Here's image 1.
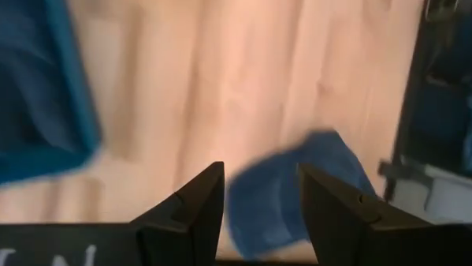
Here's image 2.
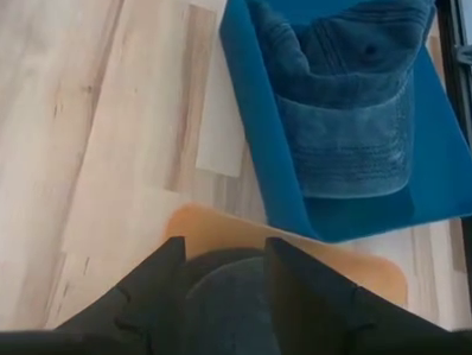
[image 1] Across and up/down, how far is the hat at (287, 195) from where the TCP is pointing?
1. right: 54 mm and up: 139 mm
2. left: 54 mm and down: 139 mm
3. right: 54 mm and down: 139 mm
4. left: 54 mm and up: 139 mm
3
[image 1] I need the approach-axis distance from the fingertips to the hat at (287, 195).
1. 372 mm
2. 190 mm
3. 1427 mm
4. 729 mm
2
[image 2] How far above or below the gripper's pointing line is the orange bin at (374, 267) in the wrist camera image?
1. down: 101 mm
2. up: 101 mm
1
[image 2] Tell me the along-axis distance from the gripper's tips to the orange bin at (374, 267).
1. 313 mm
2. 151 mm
2
